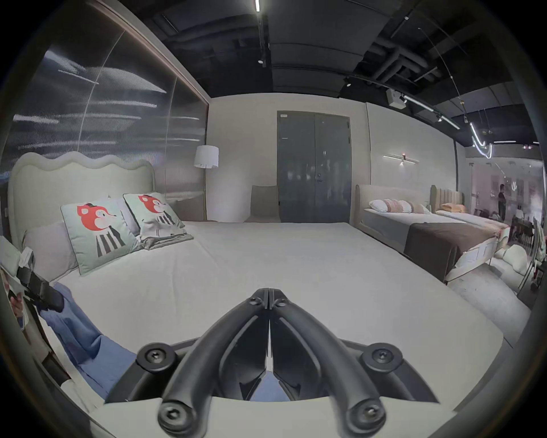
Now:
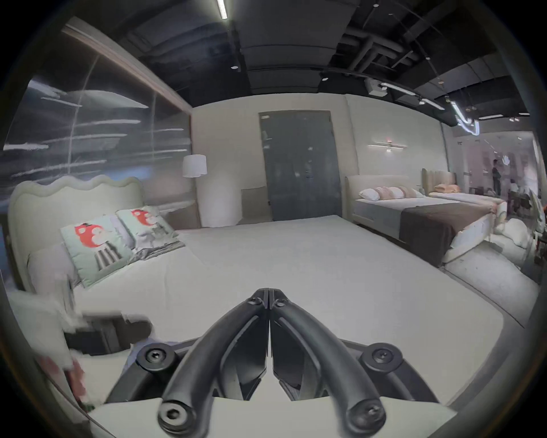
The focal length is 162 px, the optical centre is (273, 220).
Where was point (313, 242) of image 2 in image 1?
[329, 249]
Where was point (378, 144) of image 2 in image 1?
[392, 156]
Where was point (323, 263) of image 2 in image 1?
[341, 273]
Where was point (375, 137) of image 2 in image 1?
[390, 149]
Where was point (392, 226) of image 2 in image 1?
[398, 240]
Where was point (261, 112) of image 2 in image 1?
[280, 110]
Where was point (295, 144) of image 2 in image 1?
[310, 146]
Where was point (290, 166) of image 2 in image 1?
[303, 168]
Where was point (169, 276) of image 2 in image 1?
[177, 270]
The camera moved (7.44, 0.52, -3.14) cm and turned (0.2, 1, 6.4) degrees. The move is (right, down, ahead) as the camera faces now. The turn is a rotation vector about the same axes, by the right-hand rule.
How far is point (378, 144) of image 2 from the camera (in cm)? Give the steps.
Same point in image 1: (392, 156)
Lens distortion: too large to triangulate
Estimated depth: about 274.1 cm
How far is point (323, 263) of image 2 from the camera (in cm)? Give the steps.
Same point in image 1: (341, 273)
Lens distortion: too large to triangulate
Estimated depth: about 58.7 cm
